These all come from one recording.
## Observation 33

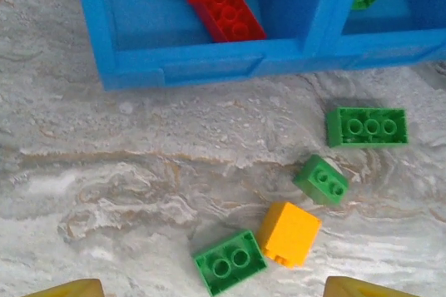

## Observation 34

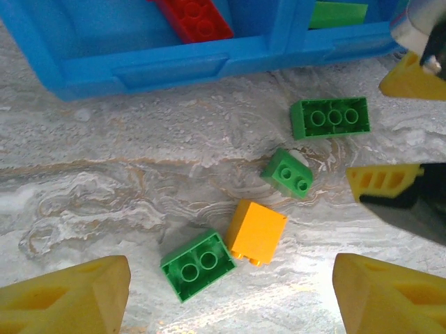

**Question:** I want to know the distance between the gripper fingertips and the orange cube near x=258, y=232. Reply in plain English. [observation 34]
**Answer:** It's 11.1cm.

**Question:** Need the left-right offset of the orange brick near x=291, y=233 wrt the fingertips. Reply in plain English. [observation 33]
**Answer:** Maybe 5.8cm to the right.

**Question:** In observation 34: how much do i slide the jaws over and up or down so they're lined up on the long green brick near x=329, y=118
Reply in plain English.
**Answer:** That's 8.8cm to the right and 0.8cm up.

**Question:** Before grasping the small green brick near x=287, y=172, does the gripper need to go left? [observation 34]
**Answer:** No

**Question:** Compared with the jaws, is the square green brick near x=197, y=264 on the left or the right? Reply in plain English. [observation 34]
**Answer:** Left, that's it.

